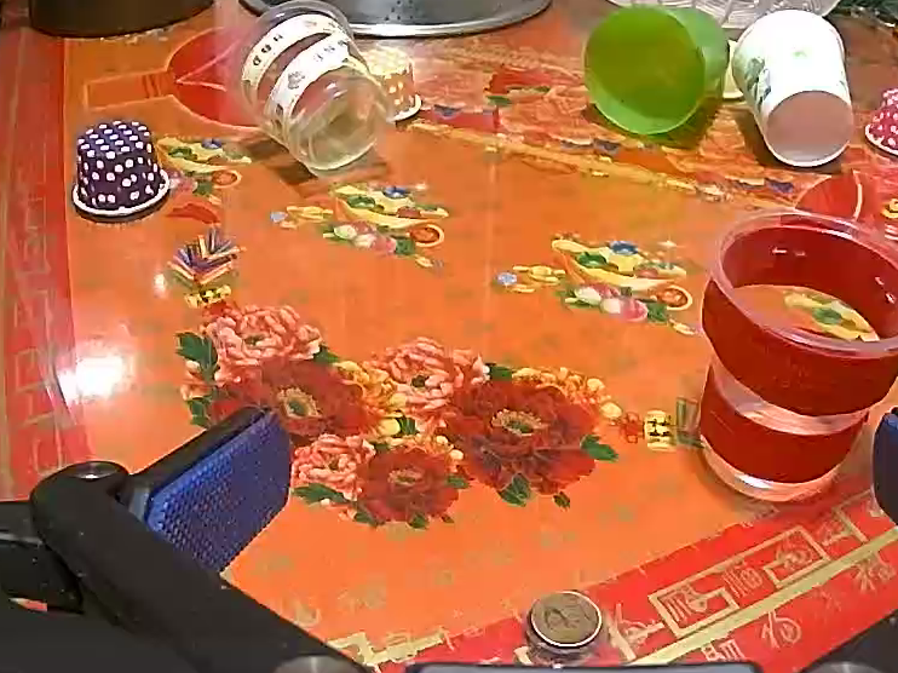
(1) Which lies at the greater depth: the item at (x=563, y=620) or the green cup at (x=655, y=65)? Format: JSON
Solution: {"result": "green cup"}
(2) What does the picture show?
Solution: A gripper reaches over a shiny orange and red floral table with several plastic and paper cups scattered on it.
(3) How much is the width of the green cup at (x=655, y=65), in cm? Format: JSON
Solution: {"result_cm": 8.0}
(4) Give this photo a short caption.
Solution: Assorted cups on a floral tabletop
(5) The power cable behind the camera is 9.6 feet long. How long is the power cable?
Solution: 9.6 feet
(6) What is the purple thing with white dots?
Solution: An upside-down paper baking cup
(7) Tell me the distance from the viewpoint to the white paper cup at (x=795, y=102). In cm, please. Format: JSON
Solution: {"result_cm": 47.4}
